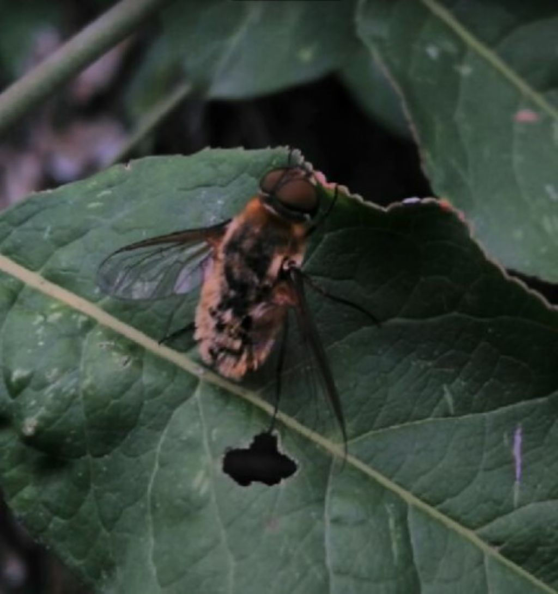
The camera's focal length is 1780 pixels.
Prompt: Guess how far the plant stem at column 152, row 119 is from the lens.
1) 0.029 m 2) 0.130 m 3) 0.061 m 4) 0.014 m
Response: 2

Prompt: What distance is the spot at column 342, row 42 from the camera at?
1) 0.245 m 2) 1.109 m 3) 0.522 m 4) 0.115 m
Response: 4

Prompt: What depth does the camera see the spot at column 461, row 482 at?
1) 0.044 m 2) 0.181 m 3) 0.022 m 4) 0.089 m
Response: 4

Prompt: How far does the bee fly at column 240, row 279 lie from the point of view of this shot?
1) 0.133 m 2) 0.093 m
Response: 2

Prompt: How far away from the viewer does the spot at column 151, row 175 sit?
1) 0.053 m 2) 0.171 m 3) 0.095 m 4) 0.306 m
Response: 3

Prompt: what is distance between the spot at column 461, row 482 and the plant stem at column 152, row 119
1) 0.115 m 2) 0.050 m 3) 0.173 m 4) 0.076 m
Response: 2

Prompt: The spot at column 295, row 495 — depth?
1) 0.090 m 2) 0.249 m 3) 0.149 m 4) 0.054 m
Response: 1

